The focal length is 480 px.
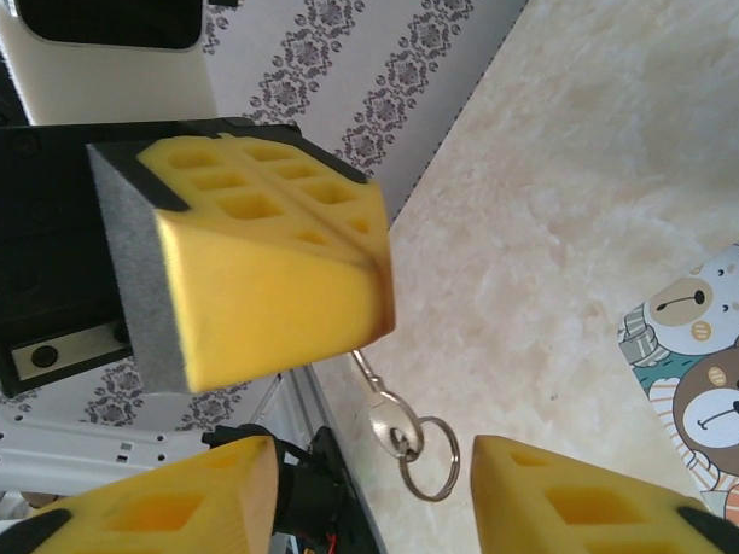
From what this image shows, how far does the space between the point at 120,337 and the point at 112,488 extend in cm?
7.3

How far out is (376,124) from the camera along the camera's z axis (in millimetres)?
690

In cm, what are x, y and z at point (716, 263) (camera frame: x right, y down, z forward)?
(15.4, -0.6, 20.9)

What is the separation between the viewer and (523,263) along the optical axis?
0.418 m

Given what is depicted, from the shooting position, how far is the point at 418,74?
684mm

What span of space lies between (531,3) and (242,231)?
2.220 feet

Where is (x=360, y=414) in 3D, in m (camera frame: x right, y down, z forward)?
(-0.010, 0.153, 0.528)

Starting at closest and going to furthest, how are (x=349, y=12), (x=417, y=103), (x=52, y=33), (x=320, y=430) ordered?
1. (x=52, y=33)
2. (x=320, y=430)
3. (x=349, y=12)
4. (x=417, y=103)

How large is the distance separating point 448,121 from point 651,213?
1.430ft

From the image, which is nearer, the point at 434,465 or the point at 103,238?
the point at 103,238

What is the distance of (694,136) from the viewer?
1.084 ft

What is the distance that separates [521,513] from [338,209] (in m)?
0.061

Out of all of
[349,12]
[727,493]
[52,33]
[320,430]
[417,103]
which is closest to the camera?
[52,33]

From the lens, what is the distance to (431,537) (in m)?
0.369

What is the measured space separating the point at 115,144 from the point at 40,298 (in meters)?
0.045

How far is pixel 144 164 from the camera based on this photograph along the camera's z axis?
9.5cm

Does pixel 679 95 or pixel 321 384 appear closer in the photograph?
pixel 679 95

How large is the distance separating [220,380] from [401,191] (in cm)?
66.8

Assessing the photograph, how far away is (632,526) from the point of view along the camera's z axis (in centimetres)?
6.0

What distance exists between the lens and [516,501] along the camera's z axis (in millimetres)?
67

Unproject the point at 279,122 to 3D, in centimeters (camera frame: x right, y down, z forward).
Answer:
(-12.3, -21.1, 65.0)

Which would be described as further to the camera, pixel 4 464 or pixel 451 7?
pixel 451 7

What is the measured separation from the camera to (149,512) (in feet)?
0.231
